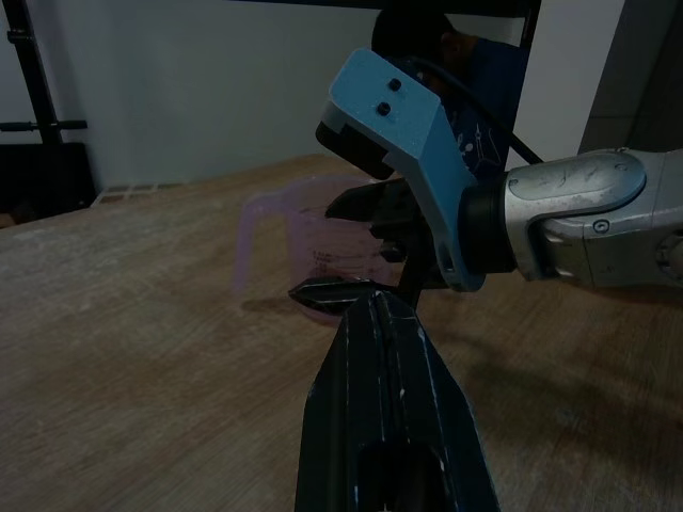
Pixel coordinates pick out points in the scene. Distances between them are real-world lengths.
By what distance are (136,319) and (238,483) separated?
183 millimetres

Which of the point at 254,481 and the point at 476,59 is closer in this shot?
the point at 254,481

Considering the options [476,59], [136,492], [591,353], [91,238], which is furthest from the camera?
[476,59]

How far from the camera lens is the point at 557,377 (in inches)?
12.58

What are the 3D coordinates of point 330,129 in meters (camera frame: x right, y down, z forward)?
(-0.006, -0.058, 0.190)

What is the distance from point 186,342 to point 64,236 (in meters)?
0.266

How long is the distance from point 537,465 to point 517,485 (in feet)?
0.070

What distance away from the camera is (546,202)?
194 mm

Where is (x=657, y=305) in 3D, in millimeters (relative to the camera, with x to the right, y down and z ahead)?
(309, 45, 417)

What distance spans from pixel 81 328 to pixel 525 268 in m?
0.330

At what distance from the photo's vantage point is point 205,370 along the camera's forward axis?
1.005 ft

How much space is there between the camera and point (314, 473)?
65 mm

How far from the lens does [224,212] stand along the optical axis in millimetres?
566

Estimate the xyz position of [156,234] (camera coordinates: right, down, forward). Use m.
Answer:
(-0.218, -0.030, 0.500)

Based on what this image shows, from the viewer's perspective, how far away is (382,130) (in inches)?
7.14

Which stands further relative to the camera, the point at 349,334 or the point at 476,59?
the point at 476,59

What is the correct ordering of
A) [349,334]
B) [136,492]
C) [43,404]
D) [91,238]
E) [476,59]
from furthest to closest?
[476,59] > [91,238] > [43,404] > [136,492] > [349,334]

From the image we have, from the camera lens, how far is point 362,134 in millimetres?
185

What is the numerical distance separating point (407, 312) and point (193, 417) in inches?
8.88

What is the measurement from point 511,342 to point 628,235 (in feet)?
0.638

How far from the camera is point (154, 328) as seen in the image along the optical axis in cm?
34.5

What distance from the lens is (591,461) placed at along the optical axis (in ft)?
0.841

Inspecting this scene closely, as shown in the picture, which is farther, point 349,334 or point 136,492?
point 136,492
